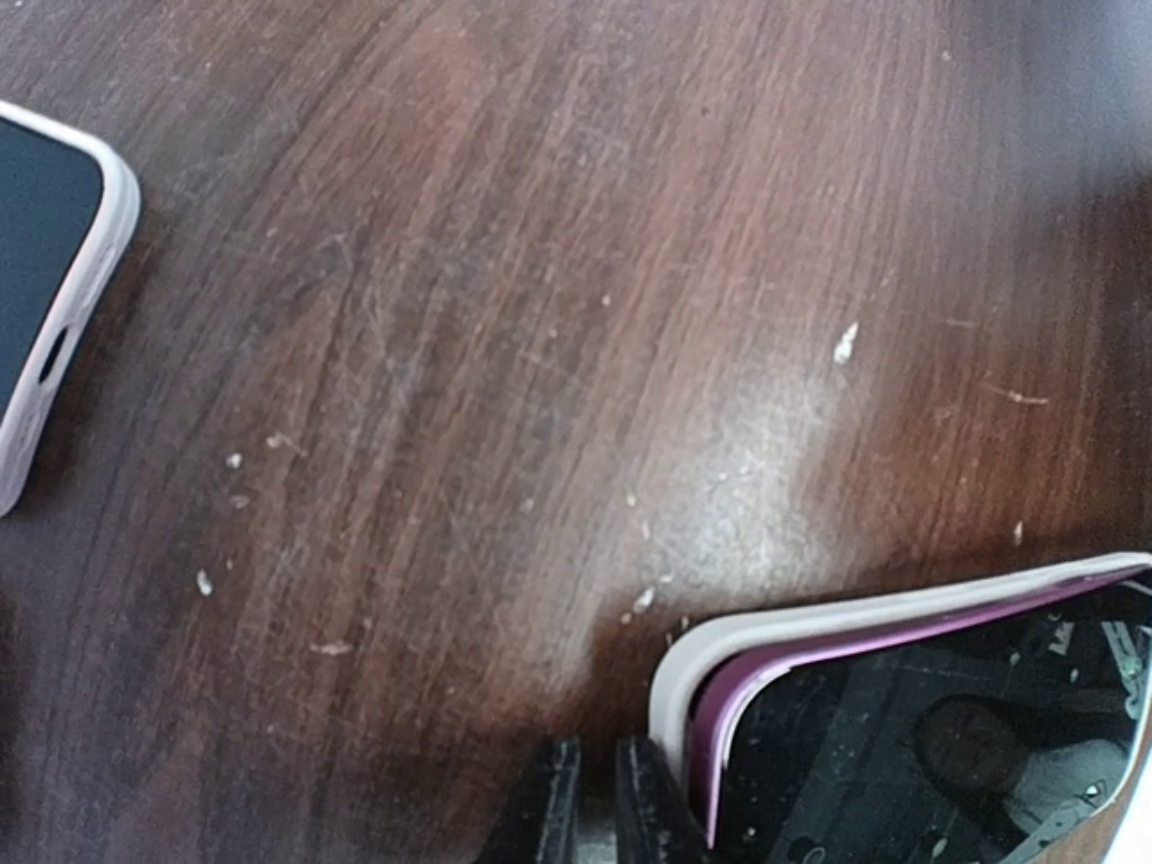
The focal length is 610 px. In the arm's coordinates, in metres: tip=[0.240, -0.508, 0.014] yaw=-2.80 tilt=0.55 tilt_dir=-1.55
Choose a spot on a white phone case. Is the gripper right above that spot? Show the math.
White phone case: at (121, 193)
Where the gripper would land: (594, 756)
Error right in the picture ≈ -0.086 m
Error up in the picture ≈ 0.095 m
Picture right, in the arm's axes = (cos(yaw), sin(yaw)) = (cos(-2.80), sin(-2.80)) = (-0.942, -0.335)
Picture up, in the arm's axes = (-sin(yaw), cos(yaw)) = (0.335, -0.942)
Move = error right × picture right + error up × picture up = -0.086 × (-0.942, -0.335) + 0.095 × (0.335, -0.942) = (0.113, -0.061) m
Goal = tip + move = (0.240, -0.508) + (0.113, -0.061) = (0.353, -0.569) m
Length of the move = √(0.113² + (-0.061)²) = 0.128 m
Lined up (within 0.02 m)? 0.128 ≥ 0.02, so no
